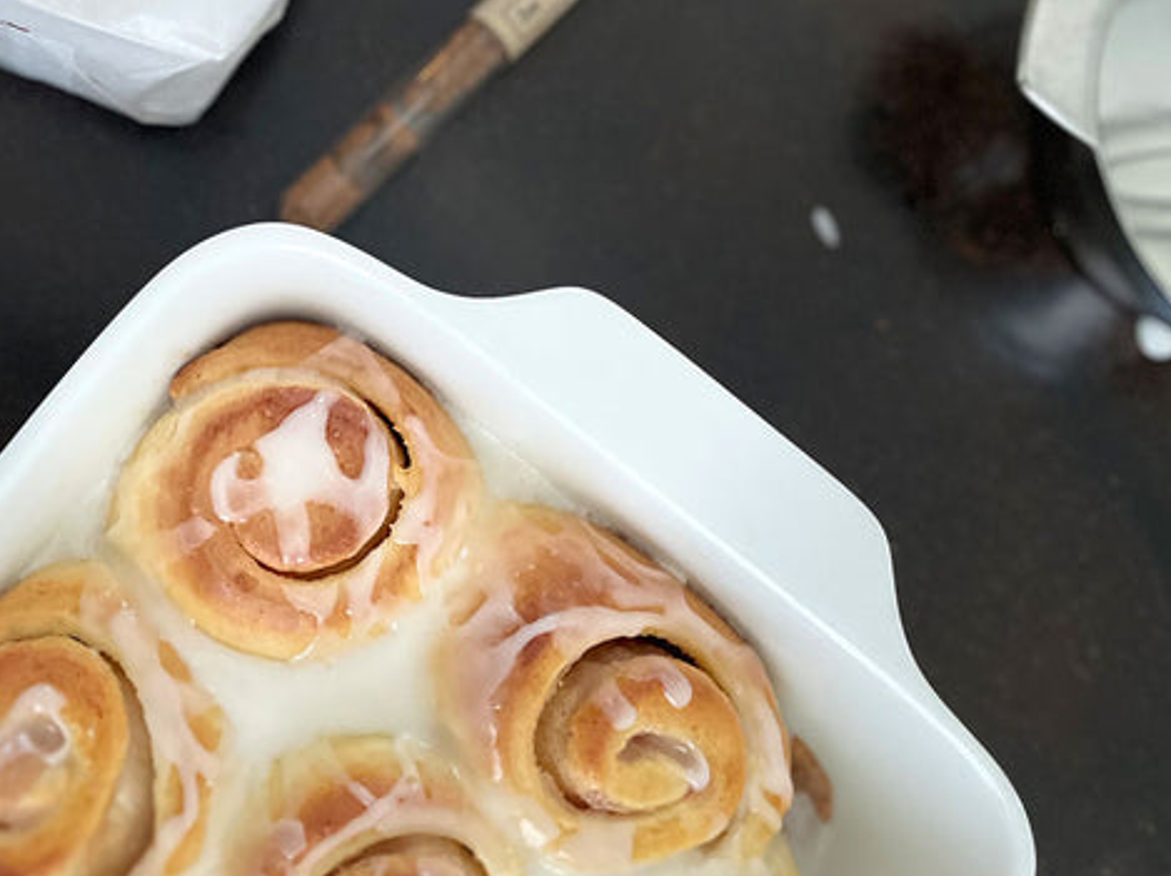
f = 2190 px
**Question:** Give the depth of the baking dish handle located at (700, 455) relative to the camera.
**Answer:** From the lens, the baking dish handle located at (700, 455) is about 458 millimetres away.

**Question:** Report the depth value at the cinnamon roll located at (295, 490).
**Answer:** The distance between the camera and the cinnamon roll located at (295, 490) comes out to 445 millimetres.

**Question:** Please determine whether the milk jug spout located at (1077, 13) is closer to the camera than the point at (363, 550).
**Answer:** No.

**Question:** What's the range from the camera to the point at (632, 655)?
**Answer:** The distance between the camera and the point at (632, 655) comes out to 459 millimetres.

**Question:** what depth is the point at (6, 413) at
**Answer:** The point at (6, 413) appears at a camera distance of 520 millimetres.

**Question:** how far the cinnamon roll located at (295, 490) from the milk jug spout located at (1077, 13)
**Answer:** The real-world distance between the cinnamon roll located at (295, 490) and the milk jug spout located at (1077, 13) is approximately 224 millimetres.

